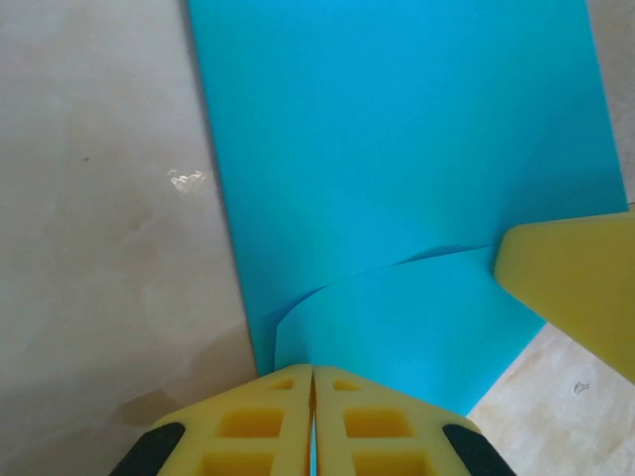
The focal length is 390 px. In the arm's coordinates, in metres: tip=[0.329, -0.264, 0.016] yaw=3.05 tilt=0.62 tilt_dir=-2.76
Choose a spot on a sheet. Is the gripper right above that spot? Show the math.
Sheet: at (397, 149)
Spot straight below the gripper: (313, 383)
Offset right in the picture ~ 0.023 m
Offset up in the picture ~ 0.055 m
Picture right, in the arm's axes = (cos(yaw), sin(yaw)) = (cos(3.05), sin(3.05)) = (-0.996, 0.091)
Picture up, in the arm's axes = (-sin(yaw), cos(yaw)) = (-0.091, -0.996)
Move = offset right * picture right + offset up * picture up = 0.023 * (-0.996, 0.091) + 0.055 * (-0.091, -0.996) = (-0.028, -0.053) m
Goal = tip + move = (0.329, -0.264) + (-0.028, -0.053) = (0.301, -0.317) m
Length of the move = sqrt((-0.028)**2 + (-0.053)**2) = 0.060 m
Lined up (within 0.02 m)? 0.060 >= 0.02, so no
